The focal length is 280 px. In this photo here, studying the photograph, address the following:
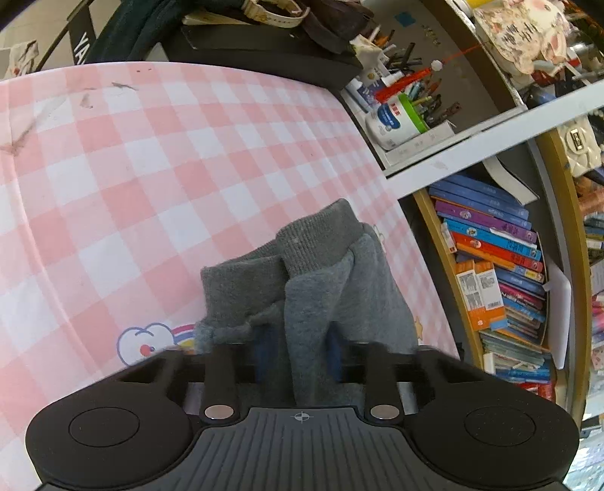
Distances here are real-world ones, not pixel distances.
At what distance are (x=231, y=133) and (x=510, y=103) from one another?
1.728 ft

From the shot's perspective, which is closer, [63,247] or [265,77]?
[63,247]

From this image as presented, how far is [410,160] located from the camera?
18.38 inches

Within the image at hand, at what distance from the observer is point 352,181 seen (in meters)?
0.35

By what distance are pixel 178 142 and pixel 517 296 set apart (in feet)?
2.14

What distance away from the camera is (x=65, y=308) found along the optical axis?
9.0 centimetres

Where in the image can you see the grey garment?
(321, 272)

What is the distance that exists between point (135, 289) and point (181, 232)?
0.145 feet

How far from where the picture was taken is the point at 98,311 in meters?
0.10

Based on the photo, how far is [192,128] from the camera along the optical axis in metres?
0.18

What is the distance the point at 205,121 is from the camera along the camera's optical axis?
0.638 feet

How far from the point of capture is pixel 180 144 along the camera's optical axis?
170mm

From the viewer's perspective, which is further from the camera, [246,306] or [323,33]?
[323,33]

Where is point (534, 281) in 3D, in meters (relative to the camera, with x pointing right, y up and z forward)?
(0.495, -0.069, 0.448)

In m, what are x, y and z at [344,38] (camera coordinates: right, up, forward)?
(0.061, 0.305, 0.329)

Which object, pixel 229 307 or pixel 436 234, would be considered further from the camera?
pixel 436 234

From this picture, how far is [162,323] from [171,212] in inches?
2.51

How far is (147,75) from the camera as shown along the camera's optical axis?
0.533 ft
